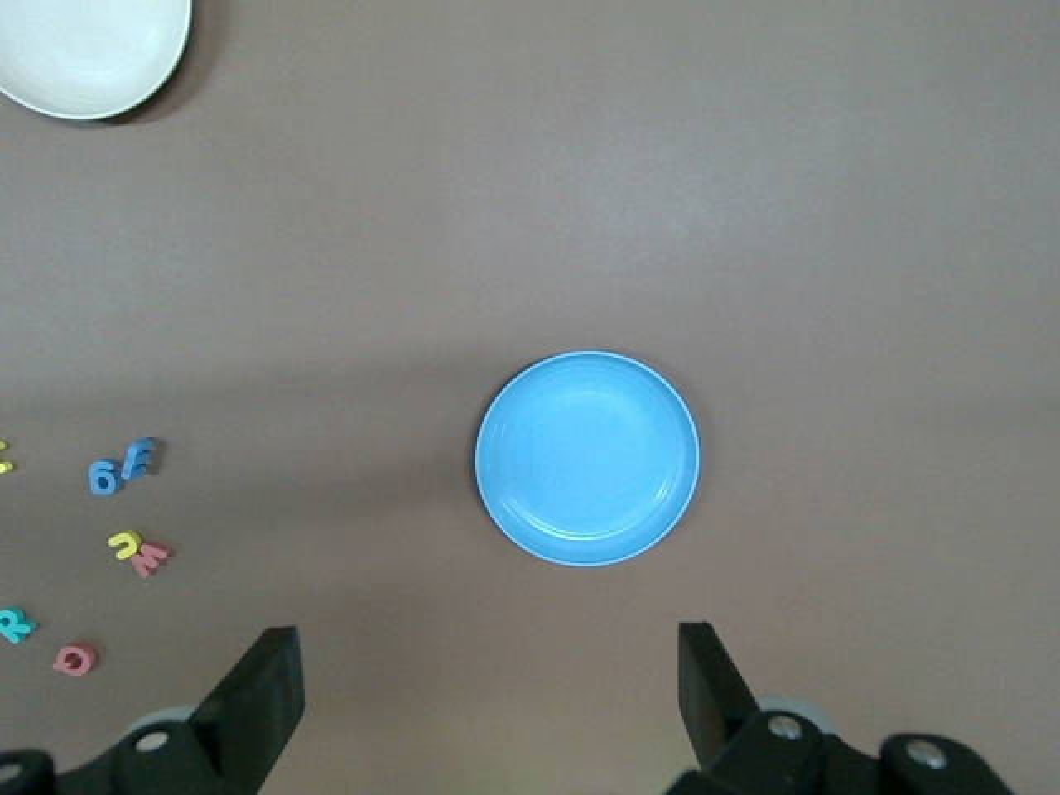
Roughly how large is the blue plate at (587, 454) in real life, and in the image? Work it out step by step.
Real size ≈ 19.7 cm
Edge pixels: (476, 458), (698, 458)
Size in pixels = 698 - 476 = 222 px
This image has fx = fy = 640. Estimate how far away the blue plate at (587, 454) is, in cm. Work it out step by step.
Distance from the camera = focal length × real size / size in pixels = 640 × 19.7 / 222 = 56.8 cm
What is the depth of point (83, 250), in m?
0.555
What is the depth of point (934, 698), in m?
0.637
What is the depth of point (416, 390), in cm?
57.8
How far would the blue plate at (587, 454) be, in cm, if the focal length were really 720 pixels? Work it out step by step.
Distance from the camera = focal length × real size / size in pixels = 720 × 19.7 / 222 = 63.9 cm
